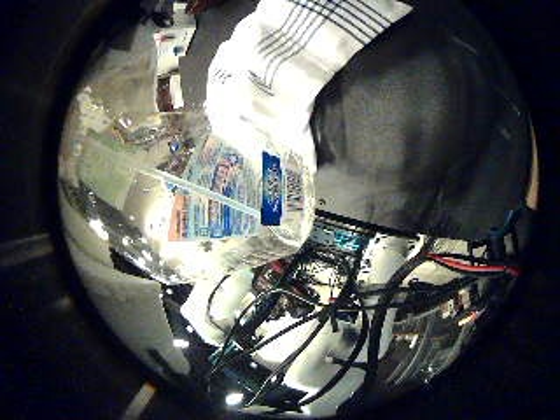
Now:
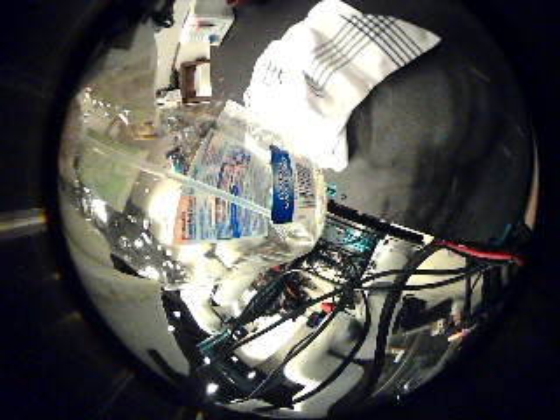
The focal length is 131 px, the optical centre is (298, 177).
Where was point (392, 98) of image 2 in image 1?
[366, 82]
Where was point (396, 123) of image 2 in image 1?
[373, 110]
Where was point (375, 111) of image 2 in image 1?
[347, 100]
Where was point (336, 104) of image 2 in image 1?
[291, 100]
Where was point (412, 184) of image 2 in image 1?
[397, 182]
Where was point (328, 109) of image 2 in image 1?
[280, 107]
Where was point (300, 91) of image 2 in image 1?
[247, 93]
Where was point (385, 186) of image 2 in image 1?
[368, 187]
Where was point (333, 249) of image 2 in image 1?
[323, 250]
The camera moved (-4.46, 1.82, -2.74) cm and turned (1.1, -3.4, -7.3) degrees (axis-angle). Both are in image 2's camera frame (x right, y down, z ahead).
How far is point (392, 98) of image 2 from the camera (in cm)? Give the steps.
In image 1: (366, 82)
Lens distortion: too large to triangulate
Depth ~ 15.8 cm
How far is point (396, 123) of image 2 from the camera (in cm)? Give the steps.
In image 1: (373, 110)
Lens distortion: too large to triangulate
Depth ~ 17.0 cm
